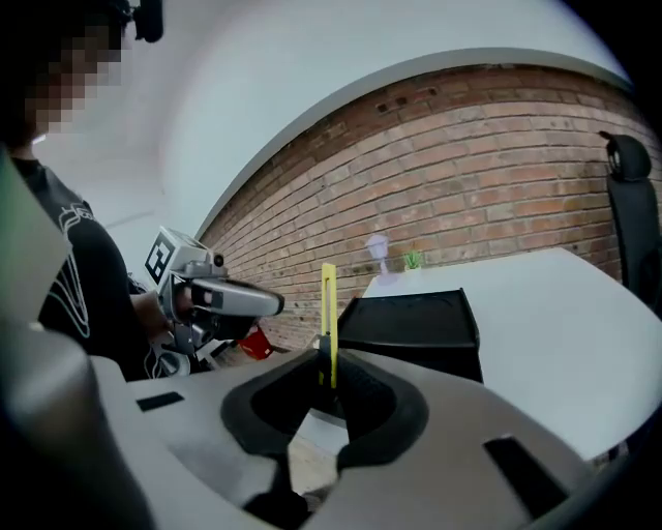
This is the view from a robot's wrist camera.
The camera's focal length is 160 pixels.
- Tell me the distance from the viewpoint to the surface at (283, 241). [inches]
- approximately 33.0 inches
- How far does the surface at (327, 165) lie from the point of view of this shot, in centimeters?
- approximately 56.9 centimeters
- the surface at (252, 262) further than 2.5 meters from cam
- no
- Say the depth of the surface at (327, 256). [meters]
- approximately 0.741 meters
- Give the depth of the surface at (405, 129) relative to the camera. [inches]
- approximately 15.6 inches
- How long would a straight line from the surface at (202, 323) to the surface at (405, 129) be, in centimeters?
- approximately 71.6 centimeters
